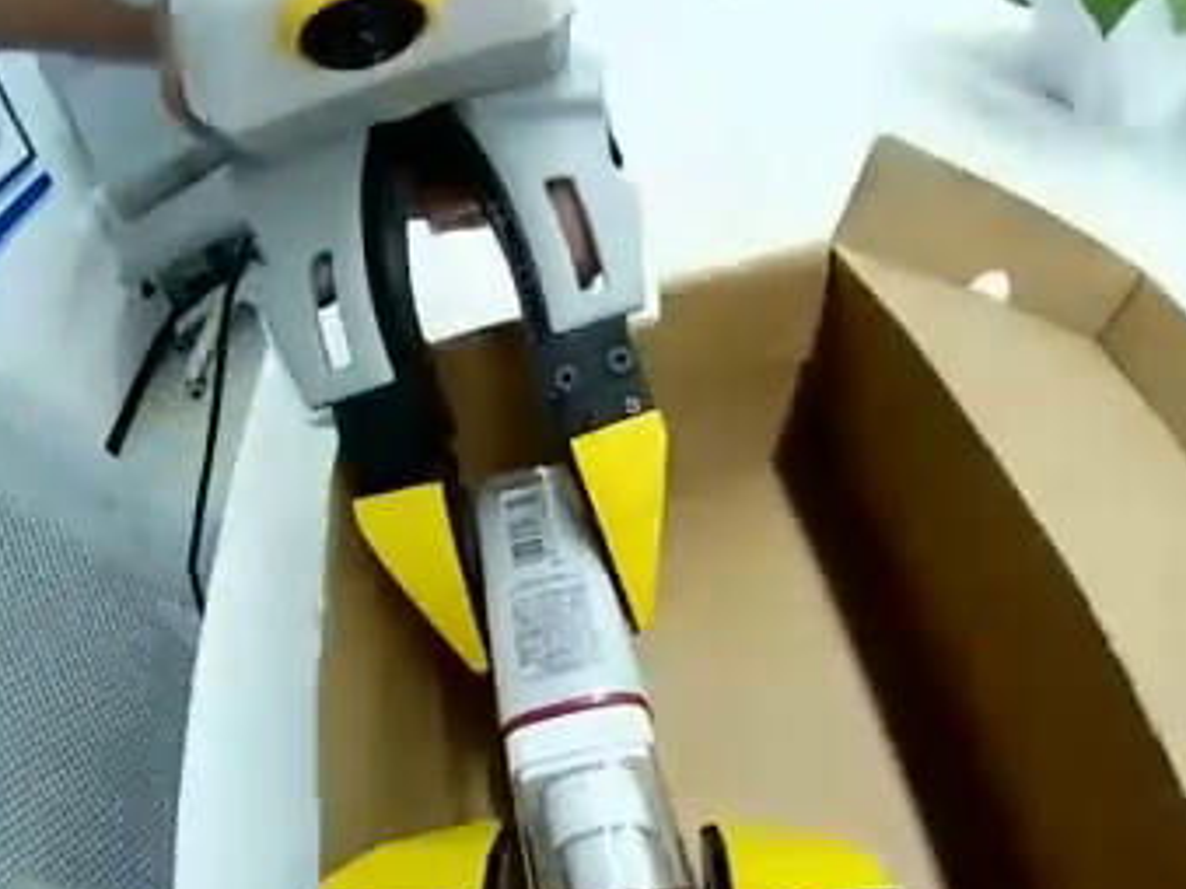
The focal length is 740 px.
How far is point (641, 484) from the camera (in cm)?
15.8
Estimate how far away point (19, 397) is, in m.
0.25
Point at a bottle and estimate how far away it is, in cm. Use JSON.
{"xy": [603, 848], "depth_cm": 11.1}
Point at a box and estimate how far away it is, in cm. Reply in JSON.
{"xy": [1030, 621], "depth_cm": 14.2}
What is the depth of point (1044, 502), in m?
0.14
